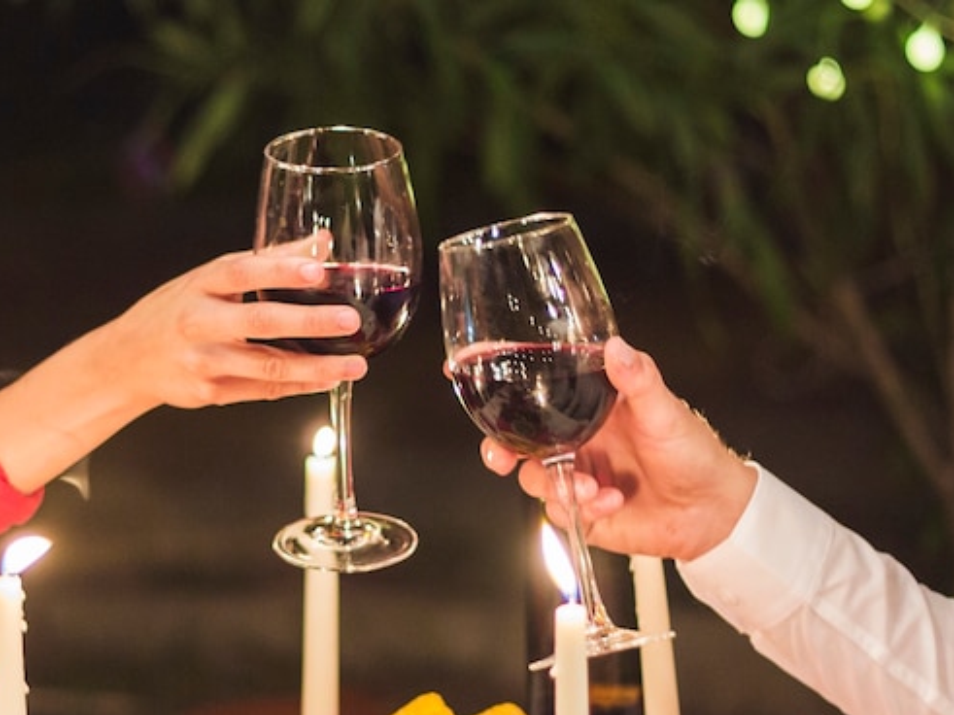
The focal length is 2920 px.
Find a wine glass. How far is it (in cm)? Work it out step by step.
Pixel: (533, 364)
Endpoints: (502, 224), (603, 651)
Apparent size = sqrt((603 - 502)**2 + (651 - 224)**2) = 439 px
Actual size ~ 24.0 cm
Distance = focal length * actual size / apparent size = 2920 * 24.0 / 439 = 159.6 cm
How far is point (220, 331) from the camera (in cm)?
173.7
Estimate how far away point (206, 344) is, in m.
1.767
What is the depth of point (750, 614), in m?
1.794
